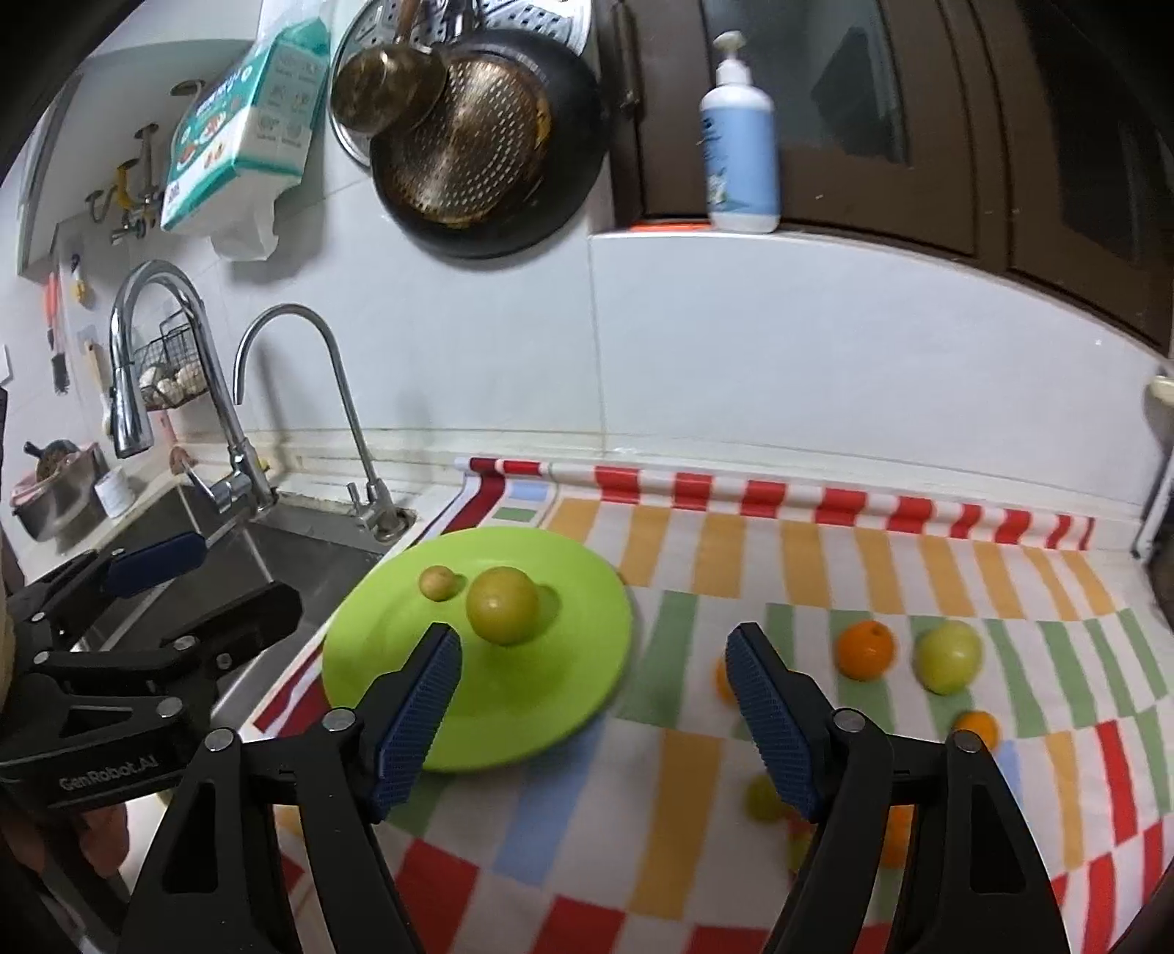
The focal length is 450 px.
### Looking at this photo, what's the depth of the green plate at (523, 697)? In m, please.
Close to 0.253 m.

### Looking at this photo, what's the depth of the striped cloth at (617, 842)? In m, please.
Close to 0.179 m.

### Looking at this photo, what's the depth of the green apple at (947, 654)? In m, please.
Close to 0.206 m.

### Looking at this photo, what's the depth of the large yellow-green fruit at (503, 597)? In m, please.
Close to 0.276 m.

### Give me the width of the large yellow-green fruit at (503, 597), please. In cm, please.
Probably around 4.8 cm.

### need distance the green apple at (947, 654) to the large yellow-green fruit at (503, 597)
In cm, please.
I'd say 28.8 cm.

